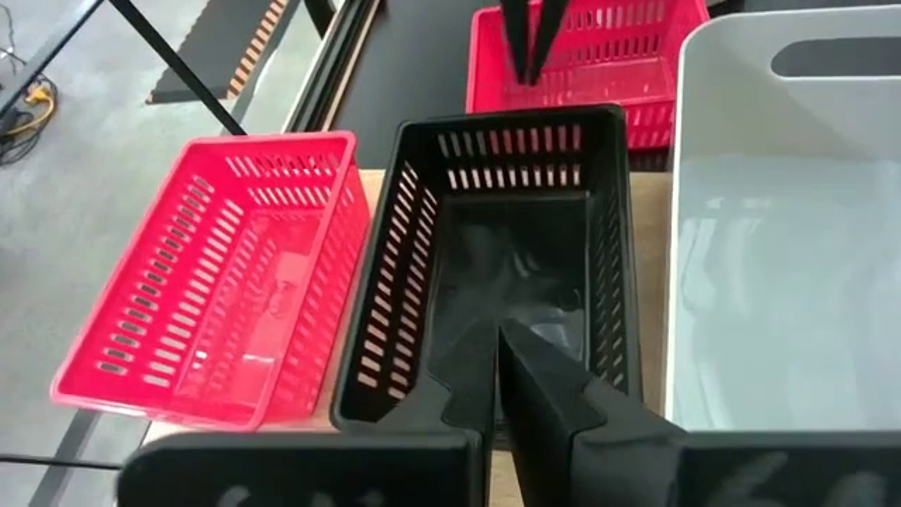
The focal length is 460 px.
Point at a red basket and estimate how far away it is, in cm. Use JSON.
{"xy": [218, 275], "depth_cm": 27.5}
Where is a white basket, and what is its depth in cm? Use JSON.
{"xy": [789, 224], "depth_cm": 21.7}
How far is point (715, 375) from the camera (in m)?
0.19
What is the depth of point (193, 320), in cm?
25.9
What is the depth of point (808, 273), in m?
0.20
